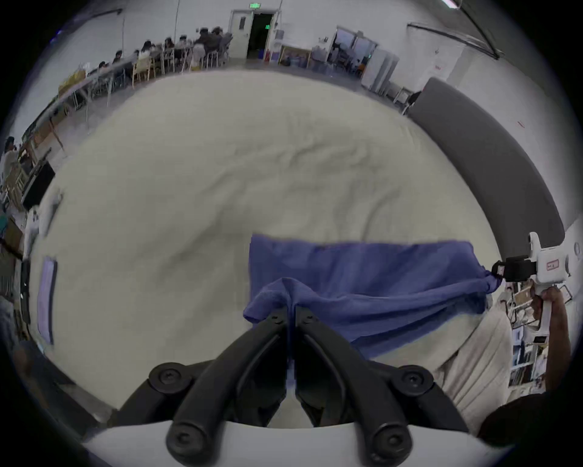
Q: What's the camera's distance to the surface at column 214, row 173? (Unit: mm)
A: 265 millimeters
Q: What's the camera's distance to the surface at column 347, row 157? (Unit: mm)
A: 374 millimeters
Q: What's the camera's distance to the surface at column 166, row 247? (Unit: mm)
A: 189 millimeters
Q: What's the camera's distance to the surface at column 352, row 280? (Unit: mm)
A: 223 millimeters
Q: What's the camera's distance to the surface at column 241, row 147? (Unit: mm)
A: 312 millimeters
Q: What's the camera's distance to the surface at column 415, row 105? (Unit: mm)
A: 927 millimeters
